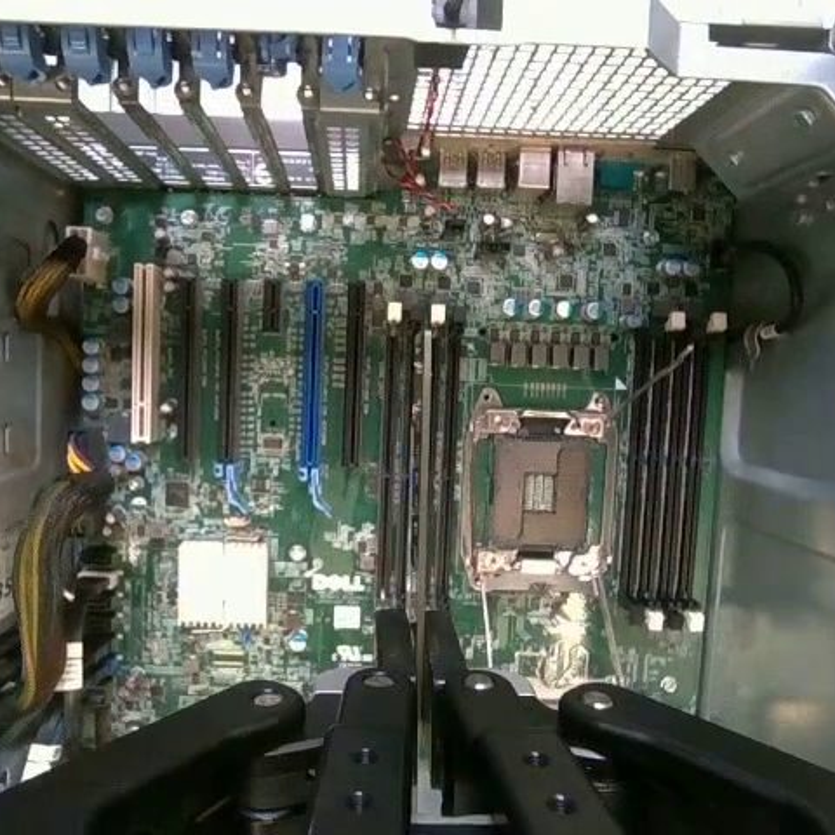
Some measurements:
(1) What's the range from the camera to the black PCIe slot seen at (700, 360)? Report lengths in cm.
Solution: 33.9 cm, roughly.
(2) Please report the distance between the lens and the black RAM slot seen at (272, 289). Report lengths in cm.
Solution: 33.4 cm from the camera.
